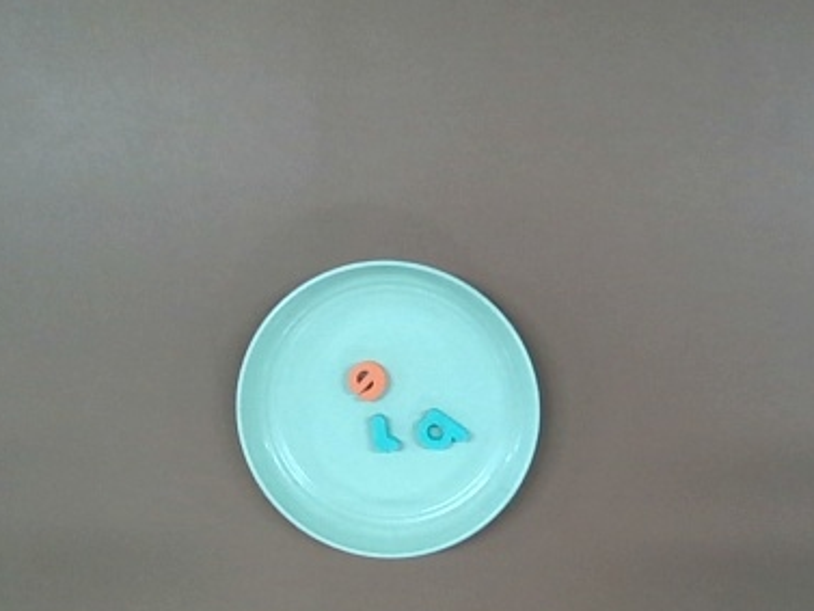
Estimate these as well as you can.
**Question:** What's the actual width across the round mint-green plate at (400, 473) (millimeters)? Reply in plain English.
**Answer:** Measured across, the round mint-green plate at (400, 473) comes to 198 mm.

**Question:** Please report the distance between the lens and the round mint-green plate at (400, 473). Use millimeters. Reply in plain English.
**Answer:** The estimated depth of the round mint-green plate at (400, 473) from the camera is 570 mm.

